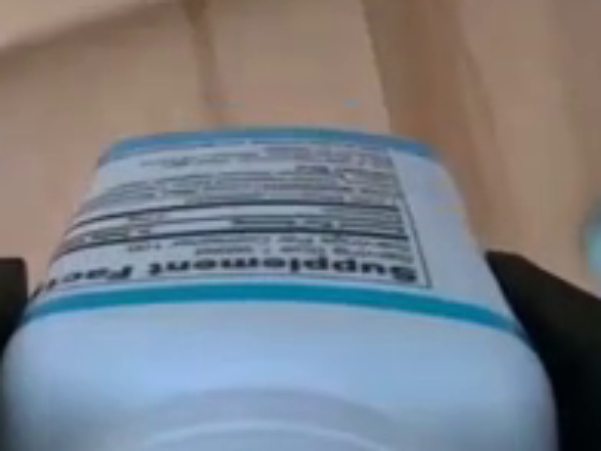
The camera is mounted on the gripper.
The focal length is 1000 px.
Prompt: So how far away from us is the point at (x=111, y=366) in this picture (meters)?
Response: Roughly 0.077m from the viewpoint.

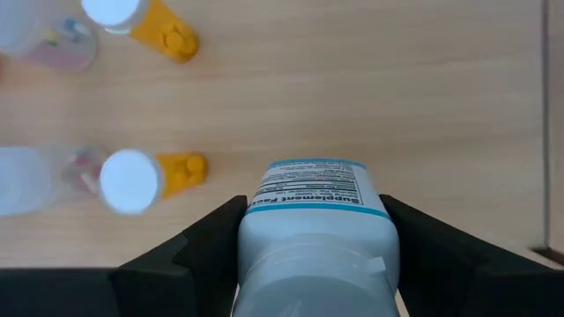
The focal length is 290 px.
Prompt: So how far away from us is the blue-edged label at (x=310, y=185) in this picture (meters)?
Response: Roughly 0.095m from the viewpoint.

